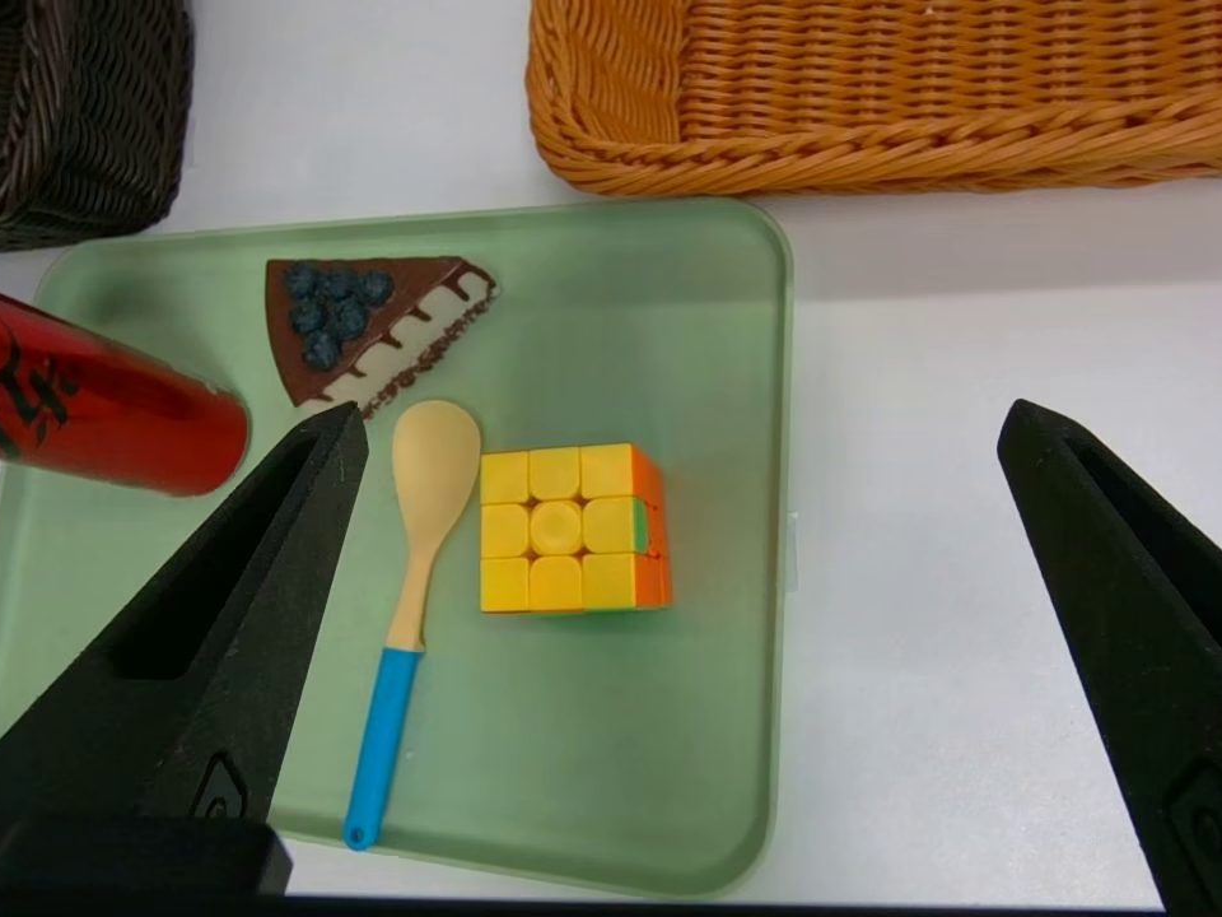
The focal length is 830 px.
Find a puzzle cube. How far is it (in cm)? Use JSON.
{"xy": [570, 513], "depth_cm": 28.0}
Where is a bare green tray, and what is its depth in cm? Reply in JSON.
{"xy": [587, 755], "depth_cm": 31.8}
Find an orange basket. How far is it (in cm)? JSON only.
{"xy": [700, 97], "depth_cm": 34.6}
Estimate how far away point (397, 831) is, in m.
0.332
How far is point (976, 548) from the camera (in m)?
0.298
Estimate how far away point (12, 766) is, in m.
0.064
